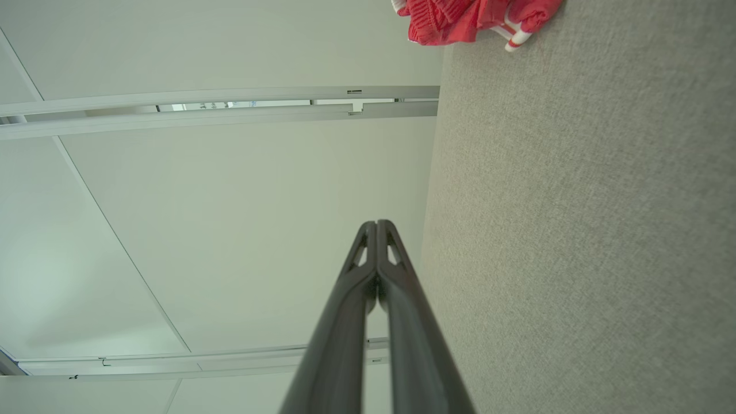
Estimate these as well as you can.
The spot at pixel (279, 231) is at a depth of eighty-nine centimetres.
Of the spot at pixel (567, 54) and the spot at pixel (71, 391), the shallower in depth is the spot at pixel (567, 54).
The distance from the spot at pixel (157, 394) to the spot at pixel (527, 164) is one hundred fifty-five centimetres.
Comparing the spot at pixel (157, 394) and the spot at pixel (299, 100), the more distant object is the spot at pixel (157, 394).
